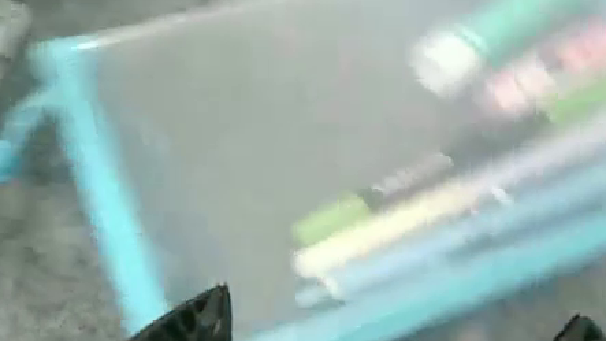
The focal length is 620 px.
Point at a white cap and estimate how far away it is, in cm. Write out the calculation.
Location: (448, 62)
Edge pixels: (420, 83), (464, 39)
Size in the image = sqrt((464 - 420)^2 + (83 - 39)^2) = 62 px
Physical size: about 2.4 cm
Depth = focal length * physical size / size in the image = 620 * 2.4 / 62 = 24.0 cm
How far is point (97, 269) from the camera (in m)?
0.208
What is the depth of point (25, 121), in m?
0.206
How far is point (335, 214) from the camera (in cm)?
22.0
